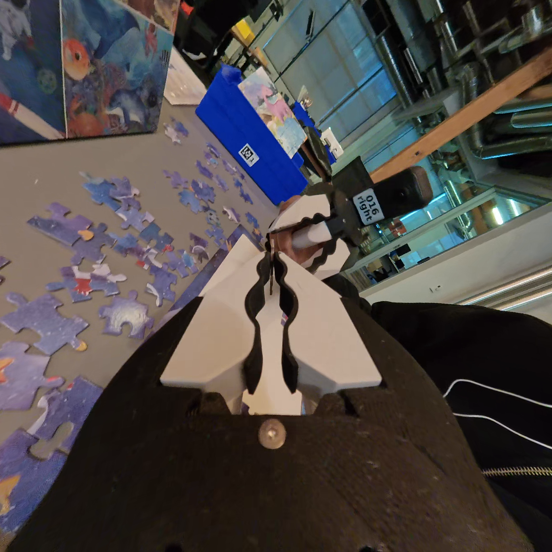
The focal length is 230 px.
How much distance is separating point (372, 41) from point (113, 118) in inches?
250.67

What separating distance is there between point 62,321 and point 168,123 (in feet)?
1.185

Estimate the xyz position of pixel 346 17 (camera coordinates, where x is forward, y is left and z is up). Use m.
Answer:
(4.414, -1.340, 4.923)

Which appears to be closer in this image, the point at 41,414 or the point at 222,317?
the point at 222,317

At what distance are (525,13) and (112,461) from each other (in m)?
3.439

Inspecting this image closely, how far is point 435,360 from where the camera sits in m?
0.342

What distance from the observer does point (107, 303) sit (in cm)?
17.2

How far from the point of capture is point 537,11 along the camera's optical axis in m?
1.801

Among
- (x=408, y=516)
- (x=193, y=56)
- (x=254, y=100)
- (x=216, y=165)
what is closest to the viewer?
(x=408, y=516)

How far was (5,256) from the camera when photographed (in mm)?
140

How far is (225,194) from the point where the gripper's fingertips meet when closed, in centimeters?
30.6

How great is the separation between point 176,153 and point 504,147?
4094mm

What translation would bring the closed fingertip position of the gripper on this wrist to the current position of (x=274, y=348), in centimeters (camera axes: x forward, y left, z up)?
(15.2, 0.2, -10.9)

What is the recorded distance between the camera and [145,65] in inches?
10.05

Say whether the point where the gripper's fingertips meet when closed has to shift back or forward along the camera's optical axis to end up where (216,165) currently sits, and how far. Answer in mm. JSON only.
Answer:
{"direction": "forward", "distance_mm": 291}

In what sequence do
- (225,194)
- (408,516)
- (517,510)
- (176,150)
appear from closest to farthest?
(408,516)
(517,510)
(176,150)
(225,194)

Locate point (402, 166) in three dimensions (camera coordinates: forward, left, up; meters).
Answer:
(2.547, -1.386, 1.206)

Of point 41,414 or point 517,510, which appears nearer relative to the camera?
point 41,414

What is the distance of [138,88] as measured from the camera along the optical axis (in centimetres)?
26.2

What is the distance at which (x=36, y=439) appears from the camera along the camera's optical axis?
0.115m

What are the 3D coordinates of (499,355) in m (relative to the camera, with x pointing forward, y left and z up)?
(0.301, -0.291, -0.104)

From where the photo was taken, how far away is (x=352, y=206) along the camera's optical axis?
0.298 m

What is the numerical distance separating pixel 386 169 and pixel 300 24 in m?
4.274

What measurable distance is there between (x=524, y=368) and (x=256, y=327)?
37.4 cm

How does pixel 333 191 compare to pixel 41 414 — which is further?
pixel 333 191

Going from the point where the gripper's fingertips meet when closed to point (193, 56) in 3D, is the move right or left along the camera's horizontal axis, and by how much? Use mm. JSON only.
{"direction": "left", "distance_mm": 674}

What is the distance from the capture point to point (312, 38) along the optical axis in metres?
4.588
